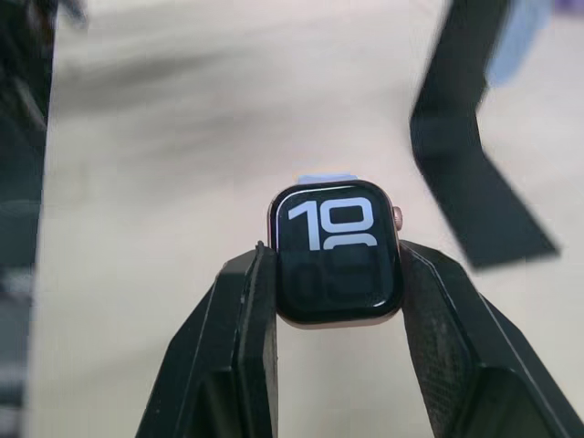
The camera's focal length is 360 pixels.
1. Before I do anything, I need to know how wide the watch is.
1.3 in.
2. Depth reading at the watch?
3.6 in.
